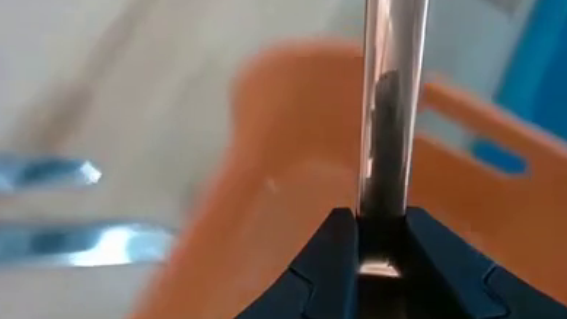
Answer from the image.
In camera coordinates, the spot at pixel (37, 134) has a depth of 209 millimeters.
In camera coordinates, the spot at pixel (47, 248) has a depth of 194 millimeters.
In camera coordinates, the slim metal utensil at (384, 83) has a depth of 88 millimeters.
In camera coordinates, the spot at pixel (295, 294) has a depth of 68 millimeters.
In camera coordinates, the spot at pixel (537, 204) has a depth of 159 millimeters.
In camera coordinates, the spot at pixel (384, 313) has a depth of 94 millimeters.
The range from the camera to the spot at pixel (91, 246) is 195 millimeters.
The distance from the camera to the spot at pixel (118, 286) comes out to 193 millimeters.
